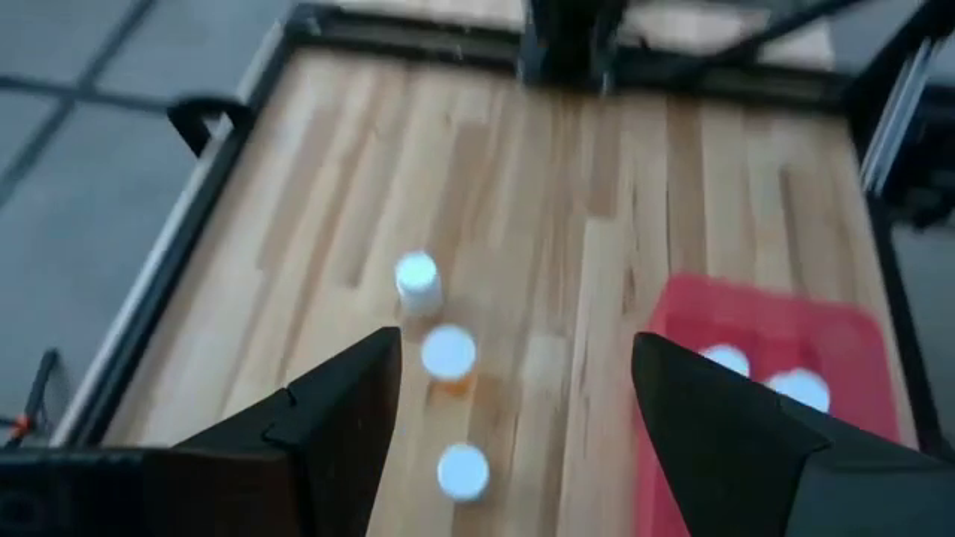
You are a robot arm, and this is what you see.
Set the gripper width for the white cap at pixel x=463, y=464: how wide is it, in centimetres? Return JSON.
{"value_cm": 3.7}
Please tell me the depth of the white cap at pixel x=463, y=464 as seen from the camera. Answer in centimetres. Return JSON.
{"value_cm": 35.6}
